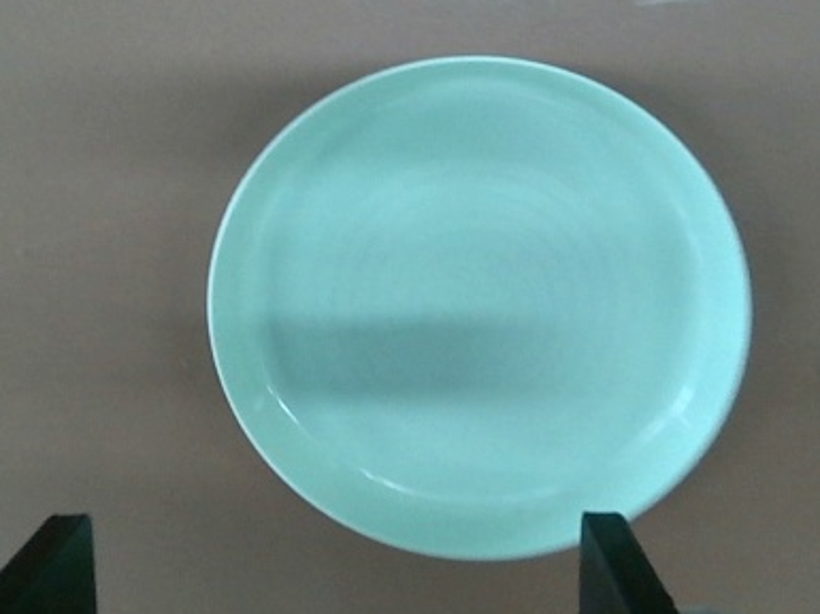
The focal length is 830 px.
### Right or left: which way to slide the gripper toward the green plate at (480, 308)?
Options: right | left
right

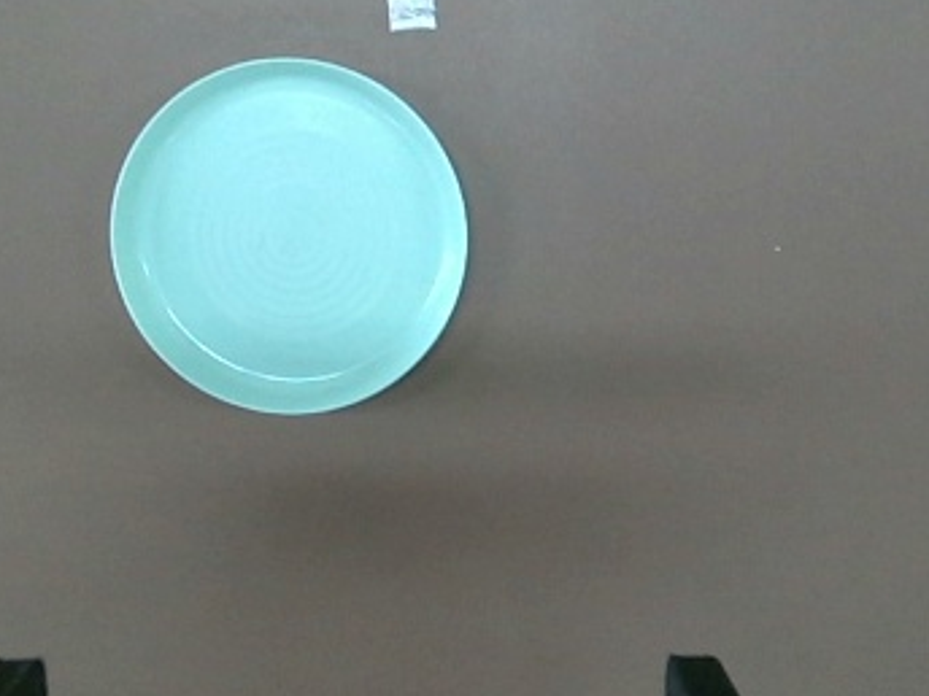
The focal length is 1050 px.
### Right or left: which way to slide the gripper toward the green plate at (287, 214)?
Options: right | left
left

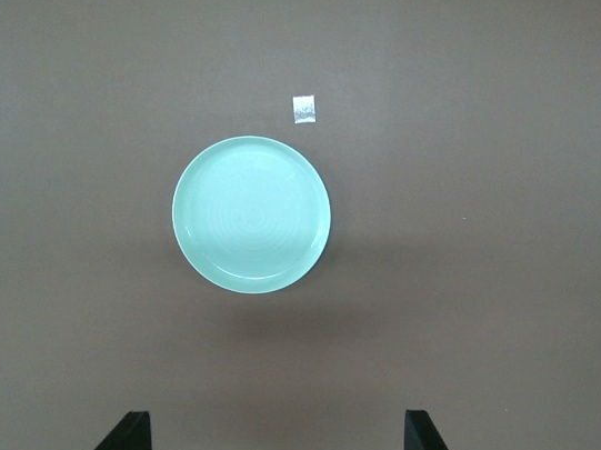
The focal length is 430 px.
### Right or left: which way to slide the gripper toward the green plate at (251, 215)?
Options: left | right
left

